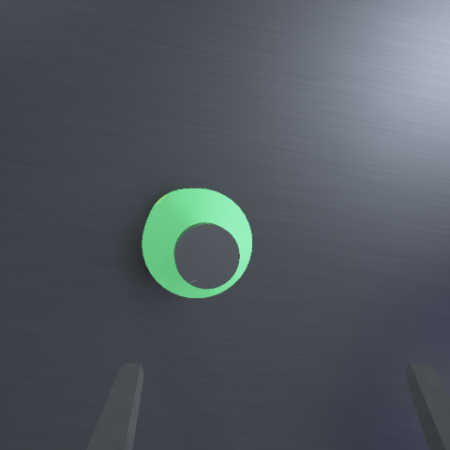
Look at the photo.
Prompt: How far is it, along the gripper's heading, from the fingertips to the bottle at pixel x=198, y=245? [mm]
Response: 98 mm

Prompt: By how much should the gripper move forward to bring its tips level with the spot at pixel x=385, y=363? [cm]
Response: 21 cm

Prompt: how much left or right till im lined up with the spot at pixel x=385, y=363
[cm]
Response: 13 cm right

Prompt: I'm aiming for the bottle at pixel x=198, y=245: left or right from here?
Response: left

